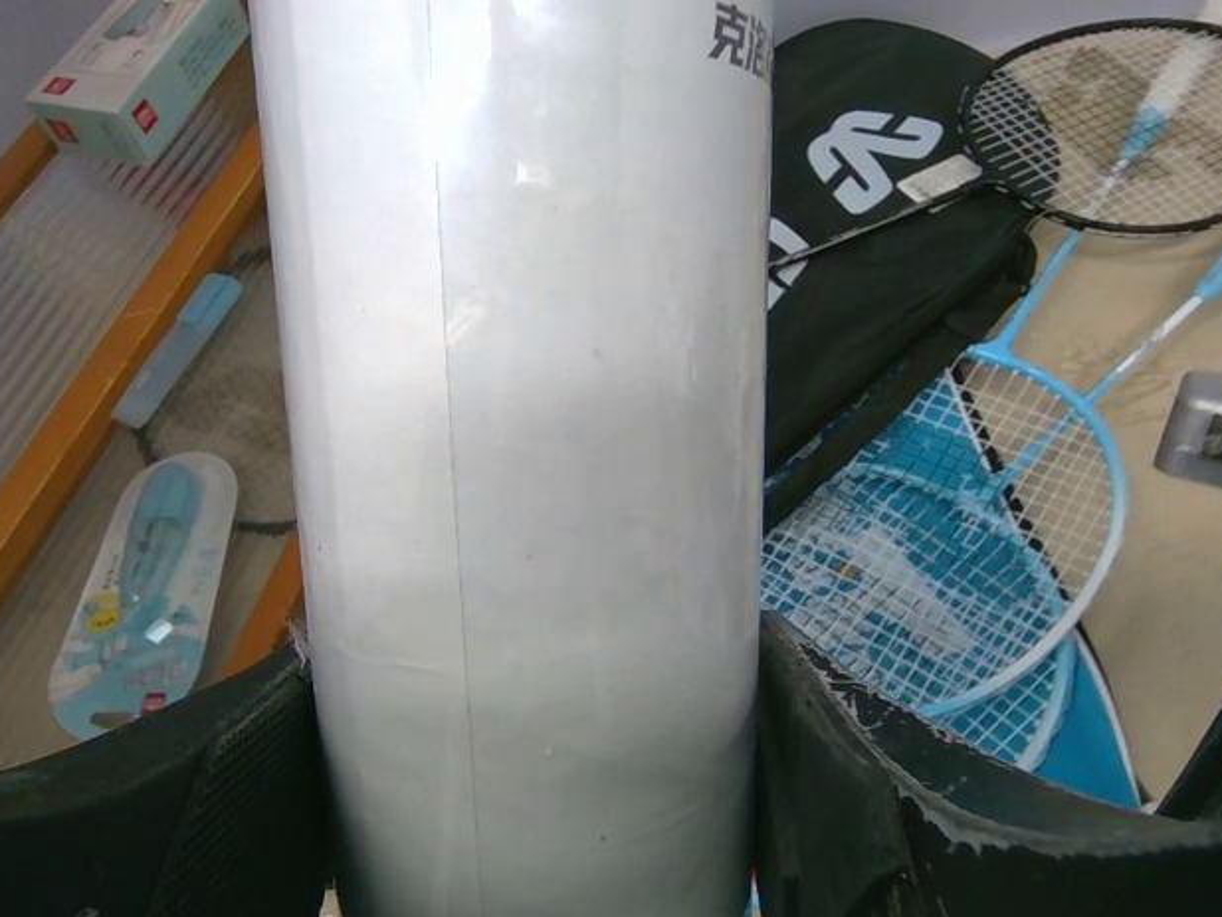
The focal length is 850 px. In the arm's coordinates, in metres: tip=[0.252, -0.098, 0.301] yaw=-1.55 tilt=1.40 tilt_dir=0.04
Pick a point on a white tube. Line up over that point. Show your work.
White tube: at (517, 143)
Where the gripper would land: (570, 627)
Gap right in the image ≈ 0.005 m, ignoring height (the point only appears left of the landing spot because of the viewpoint)
Gap up in the image ≈ 0.011 m
Image right, in the arm's axes = (cos(yaw), sin(yaw)) = (cos(-1.55), sin(-1.55)) = (0.021, -1.000)
Image up, in the arm's axes = (-sin(yaw), cos(yaw)) = (1.000, 0.021)
Move = gap right · image right + gap up · image up = 0.005 · (0.021, -1.000) + 0.011 · (1.000, 0.021) = (0.011, -0.005) m
New position = tip + move = (0.252, -0.098) + (0.011, -0.005) = (0.263, -0.103) m
Length of the move = √(0.011² + (-0.005)²) = 0.012 m
Lined up already (within 0.02 m)? 0.012 < 0.02, so yes
